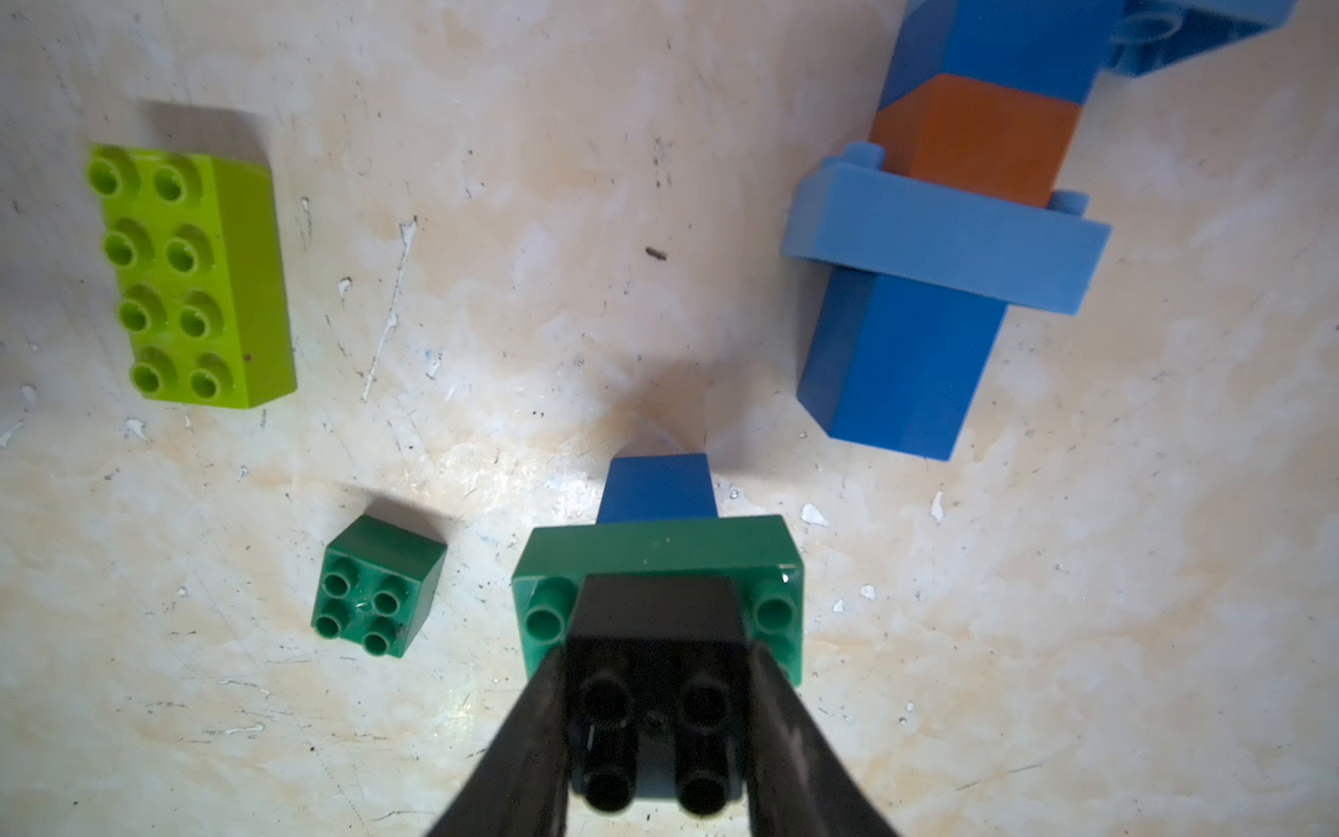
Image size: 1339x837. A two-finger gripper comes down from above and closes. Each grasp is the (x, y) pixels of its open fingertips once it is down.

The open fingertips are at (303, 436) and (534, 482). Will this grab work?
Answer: No

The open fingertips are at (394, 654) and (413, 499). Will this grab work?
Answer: Yes

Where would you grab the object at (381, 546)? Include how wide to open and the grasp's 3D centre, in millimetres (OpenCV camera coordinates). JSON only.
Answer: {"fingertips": [[312, 548], [464, 604]], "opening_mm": 55, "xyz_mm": [-93, 57, 166]}

